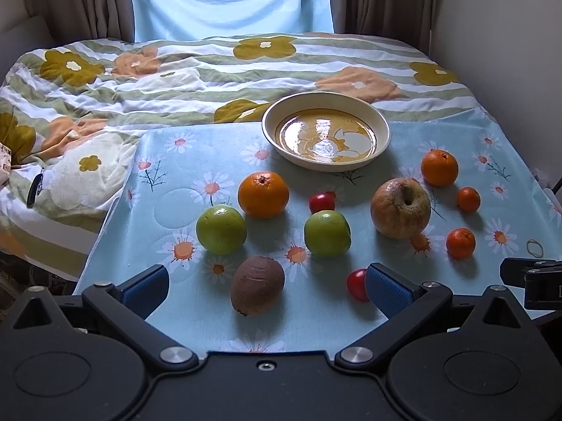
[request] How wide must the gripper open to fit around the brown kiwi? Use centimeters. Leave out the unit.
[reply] 4.9
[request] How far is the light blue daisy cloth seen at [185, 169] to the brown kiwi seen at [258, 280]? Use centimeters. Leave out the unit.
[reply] 23.8
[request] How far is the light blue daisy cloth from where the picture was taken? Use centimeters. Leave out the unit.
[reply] 45.5
